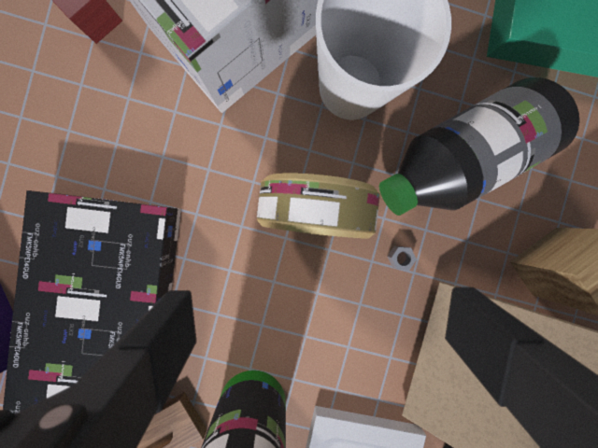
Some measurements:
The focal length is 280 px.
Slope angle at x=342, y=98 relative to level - 82°
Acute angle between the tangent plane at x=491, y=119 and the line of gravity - 57°
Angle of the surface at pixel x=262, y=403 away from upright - 0°
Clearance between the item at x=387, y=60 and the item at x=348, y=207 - 53 millimetres
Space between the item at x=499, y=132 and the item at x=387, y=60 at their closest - 34 millimetres
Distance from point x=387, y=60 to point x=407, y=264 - 170 millimetres
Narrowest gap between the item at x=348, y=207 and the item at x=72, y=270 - 71 millimetres
